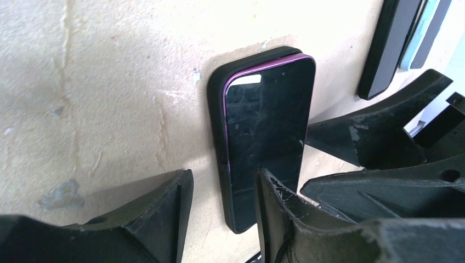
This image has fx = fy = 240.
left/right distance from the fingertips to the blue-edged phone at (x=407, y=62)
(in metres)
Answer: Looks like 0.244 metres to the right.
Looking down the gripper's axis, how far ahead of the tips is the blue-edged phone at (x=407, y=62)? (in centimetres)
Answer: Something like 20.7 centimetres.
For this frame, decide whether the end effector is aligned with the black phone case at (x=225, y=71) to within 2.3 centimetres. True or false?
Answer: False
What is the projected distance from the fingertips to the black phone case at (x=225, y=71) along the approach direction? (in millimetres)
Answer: Roughly 30 millimetres ahead of the tips.
